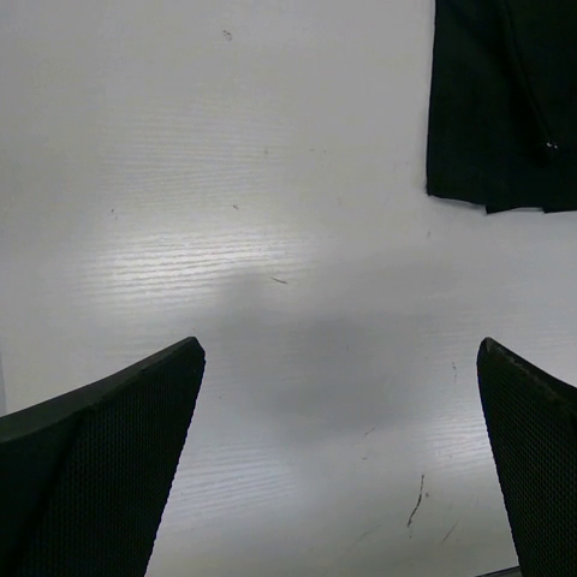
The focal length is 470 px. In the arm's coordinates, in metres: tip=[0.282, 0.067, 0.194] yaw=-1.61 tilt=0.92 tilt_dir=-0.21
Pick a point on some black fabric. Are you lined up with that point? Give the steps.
Black fabric: pixel (570, 105)
Spot straight below the gripper: (289, 320)
Gap right in the picture ≈ 0.214 m
Gap up in the picture ≈ 0.169 m
Picture right, in the arm's axes = (cos(yaw), sin(yaw)) = (cos(-1.61), sin(-1.61)) = (-0.039, -0.999)
Picture up, in the arm's axes = (-sin(yaw), cos(yaw)) = (0.999, -0.039)
Move = gap right × picture right + gap up × picture up = 0.214 × (-0.039, -0.999) + 0.169 × (0.999, -0.039) = (0.160, -0.220) m
Goal = tip + move = (0.282, 0.067) + (0.160, -0.220) = (0.442, -0.153) m
Length of the move = √(0.160² + (-0.220)²) = 0.272 m
Lined up (within 0.02 m)? 0.272 ≥ 0.02, so no
